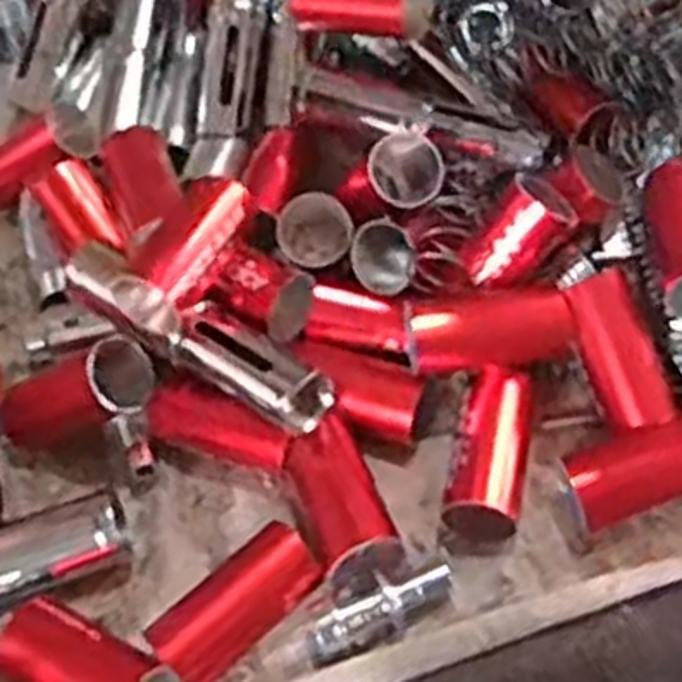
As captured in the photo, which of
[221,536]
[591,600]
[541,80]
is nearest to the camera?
[591,600]

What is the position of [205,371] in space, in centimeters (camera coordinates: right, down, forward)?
(-5.2, 1.1, 45.8)

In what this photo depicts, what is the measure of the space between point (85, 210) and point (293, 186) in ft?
0.323

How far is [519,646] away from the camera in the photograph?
1.367ft

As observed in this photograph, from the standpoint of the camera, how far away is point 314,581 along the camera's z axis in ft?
1.409

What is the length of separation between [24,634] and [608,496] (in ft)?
0.697

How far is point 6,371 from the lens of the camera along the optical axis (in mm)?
525

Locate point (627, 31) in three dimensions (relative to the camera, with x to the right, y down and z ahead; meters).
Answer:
(0.121, -0.130, 0.470)

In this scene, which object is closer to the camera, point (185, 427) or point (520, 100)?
point (185, 427)

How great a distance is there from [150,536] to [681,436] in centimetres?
20.8

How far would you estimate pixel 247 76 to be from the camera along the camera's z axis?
55.9 centimetres

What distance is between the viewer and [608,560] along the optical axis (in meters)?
0.428

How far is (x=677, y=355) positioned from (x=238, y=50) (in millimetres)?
260

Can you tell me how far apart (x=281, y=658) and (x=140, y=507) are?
0.288ft

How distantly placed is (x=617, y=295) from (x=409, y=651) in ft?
0.505

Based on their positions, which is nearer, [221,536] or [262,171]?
[221,536]

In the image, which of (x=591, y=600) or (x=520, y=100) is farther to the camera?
(x=520, y=100)

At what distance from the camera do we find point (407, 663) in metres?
0.417

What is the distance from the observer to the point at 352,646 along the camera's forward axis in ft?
1.379

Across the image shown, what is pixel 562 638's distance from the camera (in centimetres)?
41.6

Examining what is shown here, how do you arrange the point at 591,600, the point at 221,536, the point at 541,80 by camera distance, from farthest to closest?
the point at 541,80
the point at 221,536
the point at 591,600

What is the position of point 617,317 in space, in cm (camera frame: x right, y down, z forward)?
(10.8, -0.9, 44.4)

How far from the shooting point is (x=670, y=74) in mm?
473
